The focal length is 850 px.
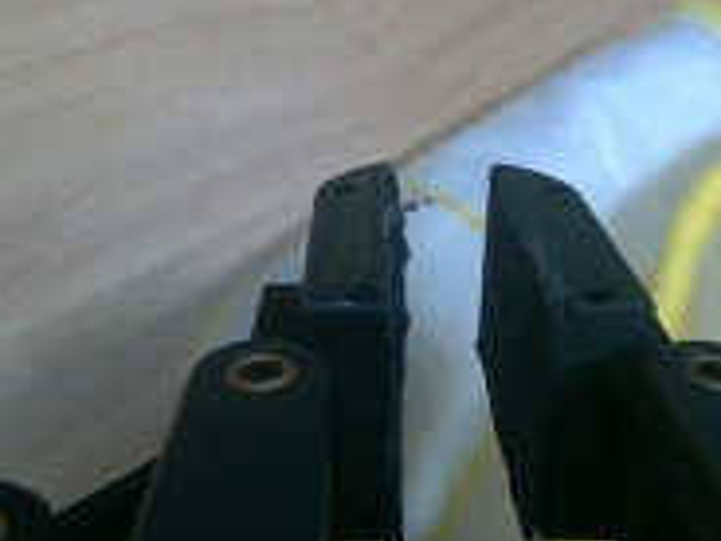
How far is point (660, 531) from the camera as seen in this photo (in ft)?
0.228

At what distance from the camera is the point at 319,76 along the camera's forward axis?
6.77 inches

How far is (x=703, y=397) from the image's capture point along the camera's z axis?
0.225 feet

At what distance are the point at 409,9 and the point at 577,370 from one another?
132 mm

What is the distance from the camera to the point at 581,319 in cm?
7.5

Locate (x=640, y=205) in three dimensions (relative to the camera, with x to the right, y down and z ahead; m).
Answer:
(0.044, -0.010, 0.134)

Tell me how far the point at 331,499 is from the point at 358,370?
1.7 centimetres

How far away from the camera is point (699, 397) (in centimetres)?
6.9

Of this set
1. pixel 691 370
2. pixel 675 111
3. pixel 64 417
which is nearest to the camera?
pixel 691 370

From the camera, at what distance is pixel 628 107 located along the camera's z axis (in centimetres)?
14.6

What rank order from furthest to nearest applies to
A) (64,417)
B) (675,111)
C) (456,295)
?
(675,111)
(64,417)
(456,295)

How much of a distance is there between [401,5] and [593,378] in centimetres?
13.2

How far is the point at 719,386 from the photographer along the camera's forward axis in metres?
0.070

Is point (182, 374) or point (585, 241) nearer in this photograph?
point (585, 241)

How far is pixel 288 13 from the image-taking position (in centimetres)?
17.7

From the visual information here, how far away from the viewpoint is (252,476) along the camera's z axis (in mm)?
61

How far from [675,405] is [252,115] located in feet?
0.369

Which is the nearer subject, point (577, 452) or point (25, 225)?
point (577, 452)

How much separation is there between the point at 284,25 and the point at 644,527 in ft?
0.433

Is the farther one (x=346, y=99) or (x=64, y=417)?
(x=346, y=99)

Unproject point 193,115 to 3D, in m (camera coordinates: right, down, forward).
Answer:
(-0.031, -0.029, 0.159)

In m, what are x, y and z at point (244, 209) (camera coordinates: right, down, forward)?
(-0.021, -0.011, 0.153)
